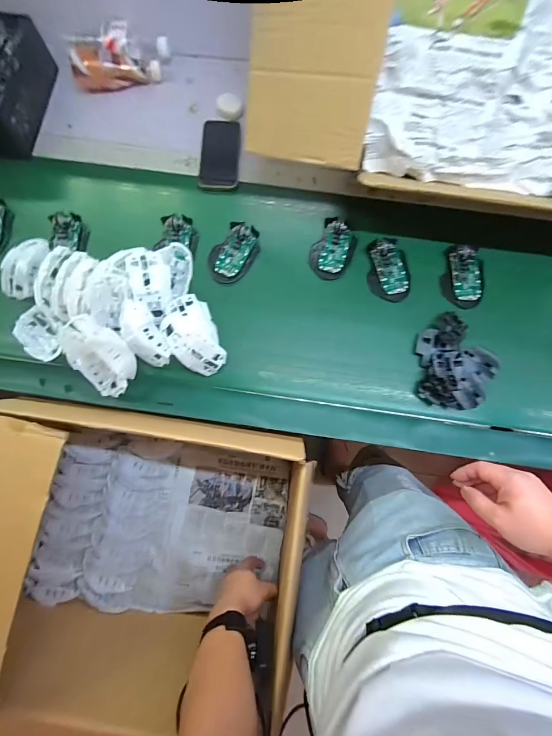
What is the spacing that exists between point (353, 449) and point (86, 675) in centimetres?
81.0

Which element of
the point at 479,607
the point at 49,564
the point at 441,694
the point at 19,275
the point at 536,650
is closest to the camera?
the point at 441,694

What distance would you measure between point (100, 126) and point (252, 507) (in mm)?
826

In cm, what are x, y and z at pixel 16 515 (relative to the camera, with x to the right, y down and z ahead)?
(-42.2, 24.0, 52.8)

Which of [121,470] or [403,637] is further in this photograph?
[121,470]

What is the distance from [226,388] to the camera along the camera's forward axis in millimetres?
553

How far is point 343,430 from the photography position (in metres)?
0.521

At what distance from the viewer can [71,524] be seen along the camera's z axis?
0.645 meters

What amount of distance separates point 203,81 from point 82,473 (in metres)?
0.827

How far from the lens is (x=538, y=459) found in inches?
20.09

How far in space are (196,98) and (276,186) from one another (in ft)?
0.823

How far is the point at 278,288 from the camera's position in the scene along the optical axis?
578mm

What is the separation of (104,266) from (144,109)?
0.380 m

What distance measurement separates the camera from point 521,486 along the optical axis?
0.378 metres

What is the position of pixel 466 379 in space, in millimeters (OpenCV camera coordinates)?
(305, 19, 521)

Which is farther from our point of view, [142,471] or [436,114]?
[142,471]

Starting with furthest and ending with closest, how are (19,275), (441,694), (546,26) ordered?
1. (19,275)
2. (546,26)
3. (441,694)

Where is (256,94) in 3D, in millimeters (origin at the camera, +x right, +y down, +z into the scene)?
(-26, -369, 438)

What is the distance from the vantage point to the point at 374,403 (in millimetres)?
541

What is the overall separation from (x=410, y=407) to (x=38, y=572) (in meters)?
0.760

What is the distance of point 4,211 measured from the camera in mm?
595

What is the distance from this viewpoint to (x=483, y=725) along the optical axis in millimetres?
195

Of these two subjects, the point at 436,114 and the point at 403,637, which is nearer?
the point at 403,637
